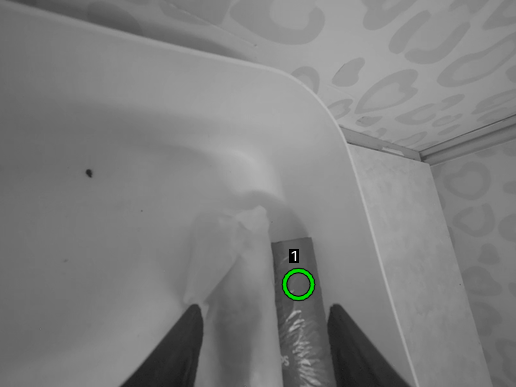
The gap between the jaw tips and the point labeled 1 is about 1.8 in.
